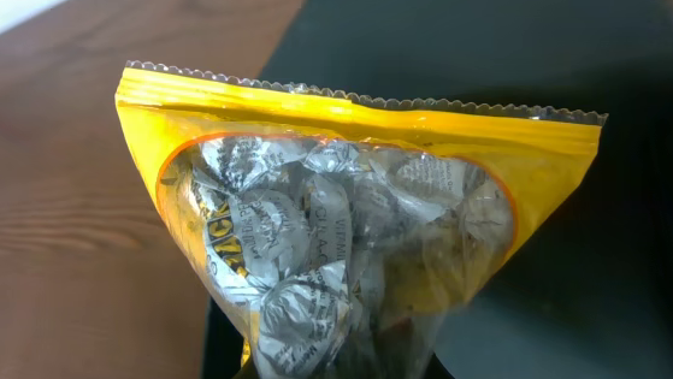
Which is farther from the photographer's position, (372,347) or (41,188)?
(41,188)

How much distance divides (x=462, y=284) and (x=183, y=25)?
15.57 inches

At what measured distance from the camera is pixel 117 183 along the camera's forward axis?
1.205 ft

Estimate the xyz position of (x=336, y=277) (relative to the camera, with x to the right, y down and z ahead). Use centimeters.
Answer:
(0.0, 1.8, 7.8)

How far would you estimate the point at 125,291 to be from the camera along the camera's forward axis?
0.323m

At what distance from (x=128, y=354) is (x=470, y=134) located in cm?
31.6

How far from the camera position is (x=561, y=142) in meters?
0.102

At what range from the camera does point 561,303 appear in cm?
18.7

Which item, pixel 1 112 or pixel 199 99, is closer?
pixel 199 99

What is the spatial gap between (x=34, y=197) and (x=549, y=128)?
0.510 metres

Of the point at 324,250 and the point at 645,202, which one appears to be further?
the point at 645,202

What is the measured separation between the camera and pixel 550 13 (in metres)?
0.226

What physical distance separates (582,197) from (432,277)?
5.84 inches

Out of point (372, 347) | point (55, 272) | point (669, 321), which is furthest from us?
point (55, 272)

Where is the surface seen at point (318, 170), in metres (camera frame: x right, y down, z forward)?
(-0.004, -0.005, 0.092)

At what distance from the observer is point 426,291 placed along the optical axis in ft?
0.279

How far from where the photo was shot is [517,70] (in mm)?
226

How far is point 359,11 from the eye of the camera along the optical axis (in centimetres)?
29.1

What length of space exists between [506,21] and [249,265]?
0.760 ft

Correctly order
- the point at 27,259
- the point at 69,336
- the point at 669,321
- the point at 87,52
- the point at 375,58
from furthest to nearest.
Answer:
the point at 87,52 → the point at 27,259 → the point at 69,336 → the point at 375,58 → the point at 669,321

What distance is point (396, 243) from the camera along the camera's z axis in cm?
8.6

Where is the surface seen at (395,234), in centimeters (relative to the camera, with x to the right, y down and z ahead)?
(1.3, 1.0, 8.7)
